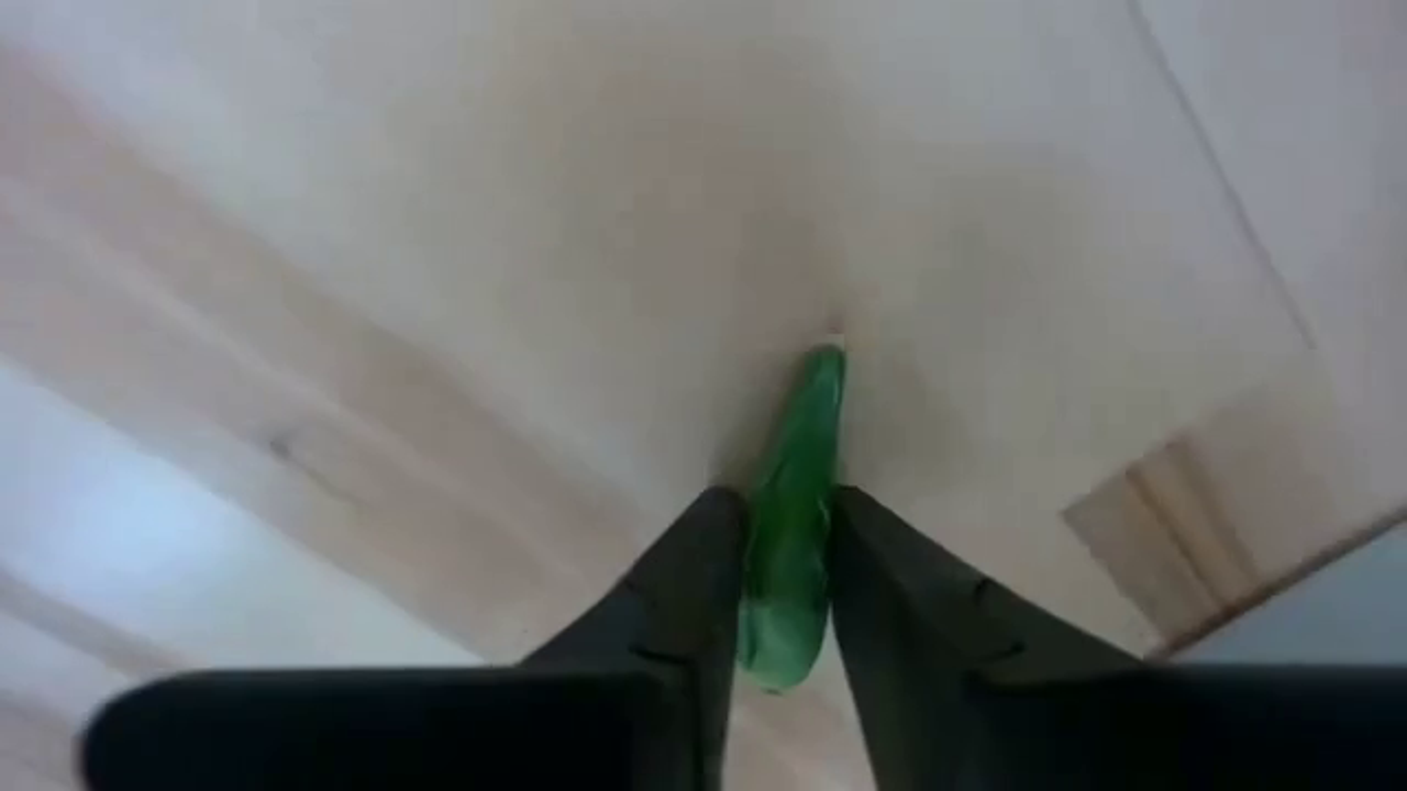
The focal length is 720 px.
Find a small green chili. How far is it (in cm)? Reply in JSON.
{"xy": [812, 418], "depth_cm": 9.8}
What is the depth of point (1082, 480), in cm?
11.2
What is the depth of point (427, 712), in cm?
3.5
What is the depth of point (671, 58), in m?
0.081
